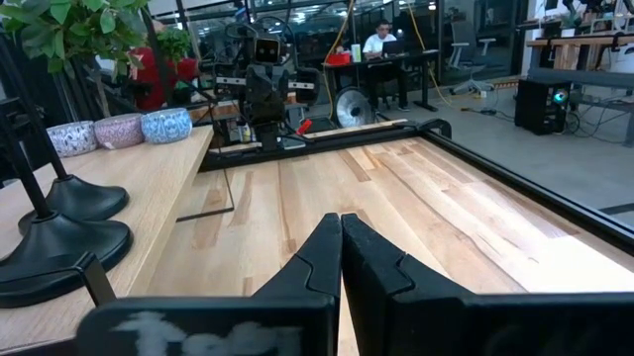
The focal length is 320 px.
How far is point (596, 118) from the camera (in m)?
3.020
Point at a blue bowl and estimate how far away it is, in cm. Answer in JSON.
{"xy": [165, 124], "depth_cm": 42.2}
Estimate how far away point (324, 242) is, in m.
0.082
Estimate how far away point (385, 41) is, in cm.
409.0
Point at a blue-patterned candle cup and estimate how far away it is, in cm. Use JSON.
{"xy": [73, 139], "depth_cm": 41.1}
